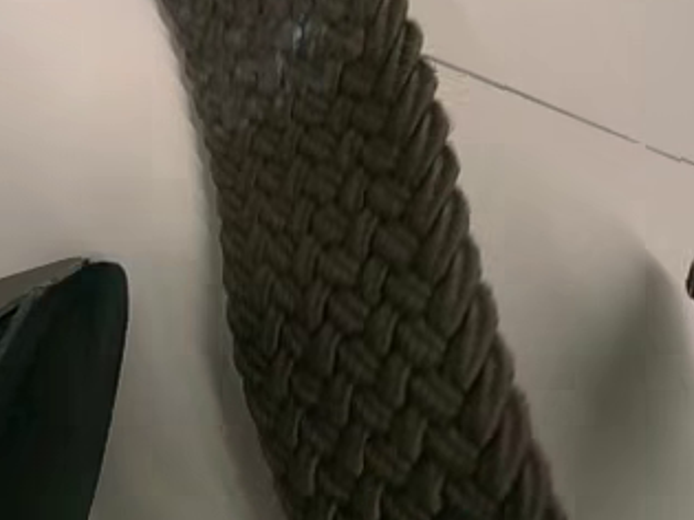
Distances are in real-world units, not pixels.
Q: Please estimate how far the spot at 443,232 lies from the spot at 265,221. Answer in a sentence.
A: From the spot at 443,232 to the spot at 265,221 it is 0.8 inches.
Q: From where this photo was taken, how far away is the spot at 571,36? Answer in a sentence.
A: Measured from the camera, the spot at 571,36 is 4.6 inches away.
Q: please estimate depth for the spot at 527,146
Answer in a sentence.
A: The distance from the camera to the spot at 527,146 comes out to 4.5 inches.
